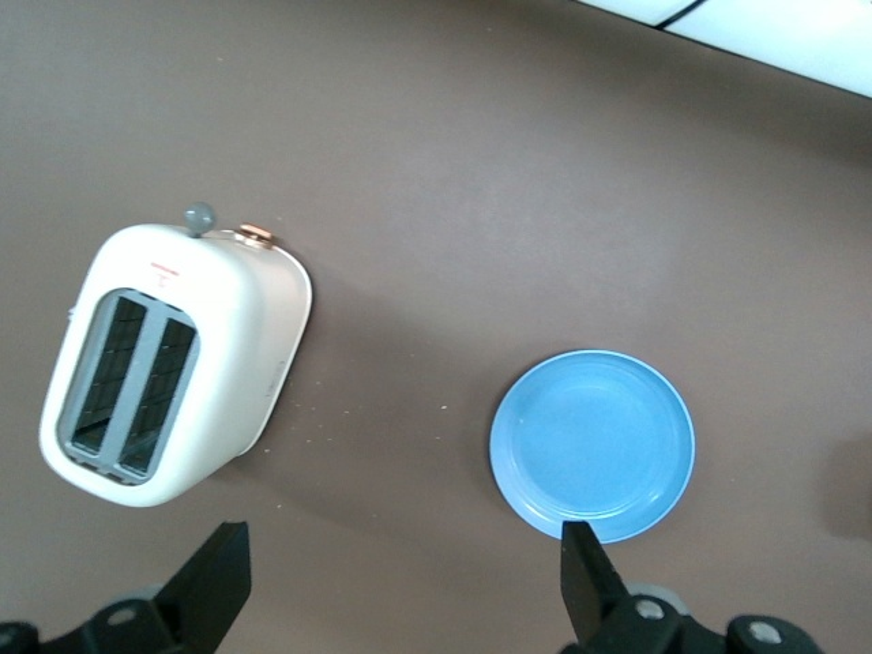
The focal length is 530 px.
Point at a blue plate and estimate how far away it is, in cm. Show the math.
Pixel: (592, 435)
Edge pixels: (491, 446), (694, 446)
Size in pixels = 694 - 491 = 203 px
Actual size ~ 19.9 cm
Distance = focal length * actual size / size in pixels = 530 * 19.9 / 203 = 52.0 cm
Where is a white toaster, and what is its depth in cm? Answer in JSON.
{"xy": [188, 316], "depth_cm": 39.5}
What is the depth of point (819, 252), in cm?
50.7
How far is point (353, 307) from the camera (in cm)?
54.8
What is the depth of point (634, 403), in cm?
53.2
